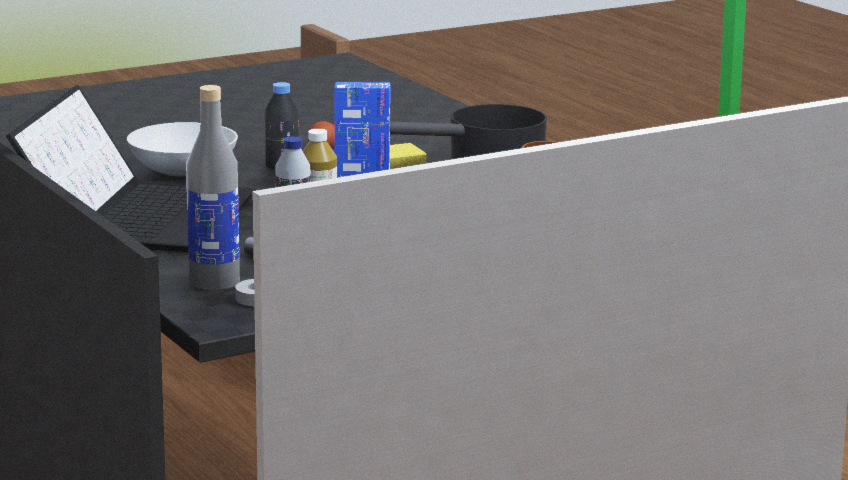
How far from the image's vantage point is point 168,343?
5.355 metres

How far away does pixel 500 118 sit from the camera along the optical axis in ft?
12.476

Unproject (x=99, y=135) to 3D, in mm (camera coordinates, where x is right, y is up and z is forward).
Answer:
(-550, 177, 3566)

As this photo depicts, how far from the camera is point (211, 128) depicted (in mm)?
3083

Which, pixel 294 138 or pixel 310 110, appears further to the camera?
pixel 310 110

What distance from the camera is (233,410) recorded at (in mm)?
4956

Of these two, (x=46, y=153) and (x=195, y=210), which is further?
(x=46, y=153)

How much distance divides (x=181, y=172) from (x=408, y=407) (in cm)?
94.1

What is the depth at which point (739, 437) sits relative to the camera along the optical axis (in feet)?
10.526

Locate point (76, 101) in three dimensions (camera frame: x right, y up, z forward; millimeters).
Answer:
(-586, 234, 3549)

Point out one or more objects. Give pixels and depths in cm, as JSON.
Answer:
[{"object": "box", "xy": [362, 127], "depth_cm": 352.0}, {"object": "pot", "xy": [483, 129], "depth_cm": 364.3}]

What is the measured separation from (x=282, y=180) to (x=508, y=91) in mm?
4442

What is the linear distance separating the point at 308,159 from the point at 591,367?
67.1cm

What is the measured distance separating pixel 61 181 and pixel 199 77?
1003 mm

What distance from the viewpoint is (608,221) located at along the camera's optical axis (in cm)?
295.8

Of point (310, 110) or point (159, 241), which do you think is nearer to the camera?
point (159, 241)

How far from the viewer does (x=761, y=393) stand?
3.205 meters

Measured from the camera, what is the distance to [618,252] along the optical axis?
9.786 feet
